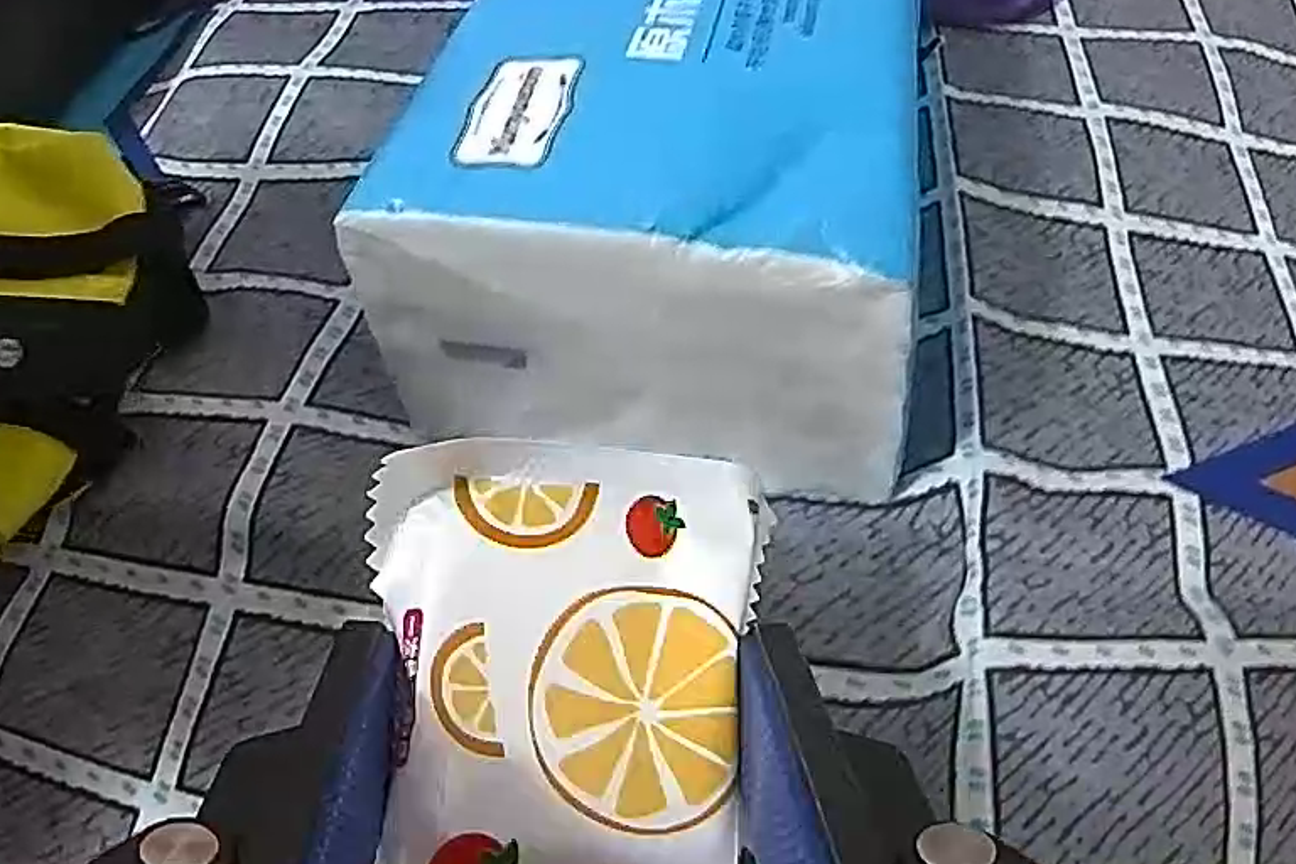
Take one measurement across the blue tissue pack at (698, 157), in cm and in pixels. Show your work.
Physical span ≈ 8.2 cm
Edges: (394, 127), (915, 179)
Span in pixels = √((915 − 394)² + (179 − 127)²) = 524 px
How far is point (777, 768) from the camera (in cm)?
9.4
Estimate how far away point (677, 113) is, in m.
0.155
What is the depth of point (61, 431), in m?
0.178
